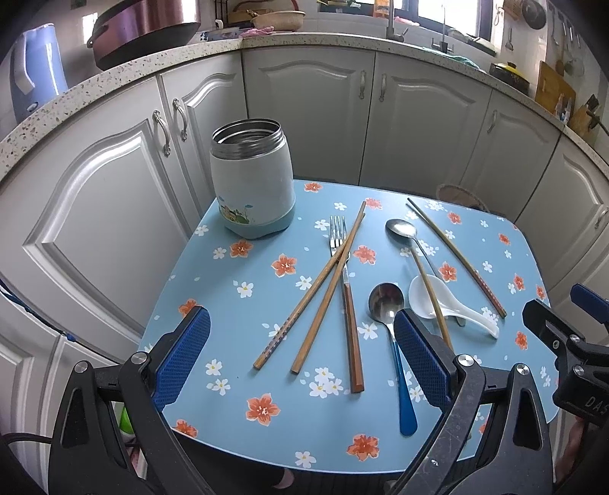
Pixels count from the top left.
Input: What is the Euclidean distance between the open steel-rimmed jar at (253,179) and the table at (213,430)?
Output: 255 mm
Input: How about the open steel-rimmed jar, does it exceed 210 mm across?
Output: No
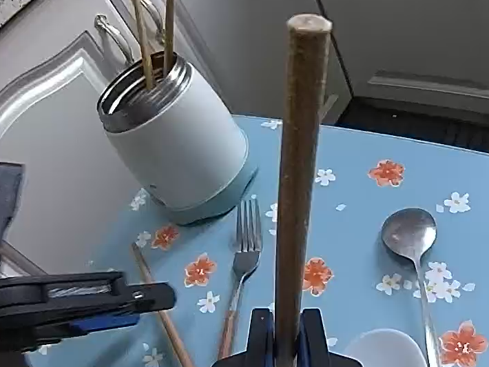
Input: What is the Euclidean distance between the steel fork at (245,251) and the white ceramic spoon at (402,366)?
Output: 157 mm
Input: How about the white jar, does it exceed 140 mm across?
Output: No
